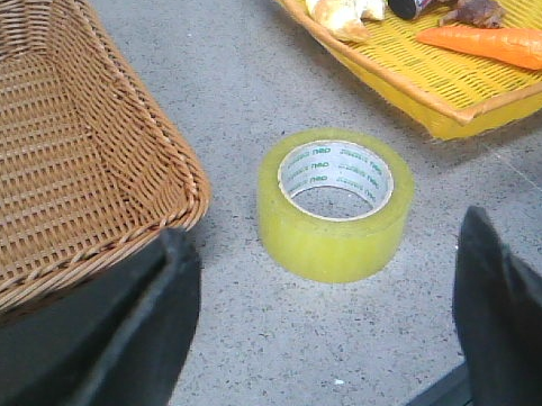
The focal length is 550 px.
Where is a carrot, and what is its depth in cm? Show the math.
Pixel: (523, 47)
Opposite edges: (510, 28), (512, 64)
Span in the image = √((512 - 510)² + (64 - 28)²) = 36 px
Physical span ≈ 3.8 cm
Depth = focal length × physical span / span in the image = 550 × 3.8 / 36 = 58.1 cm
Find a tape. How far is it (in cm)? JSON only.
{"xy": [321, 247], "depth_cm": 35.6}
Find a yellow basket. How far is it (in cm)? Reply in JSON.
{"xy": [460, 96], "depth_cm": 54.0}
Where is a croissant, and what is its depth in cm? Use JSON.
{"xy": [337, 0], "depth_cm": 57.6}
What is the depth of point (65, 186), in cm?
40.0
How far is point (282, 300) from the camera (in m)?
0.365
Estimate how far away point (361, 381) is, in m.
0.328
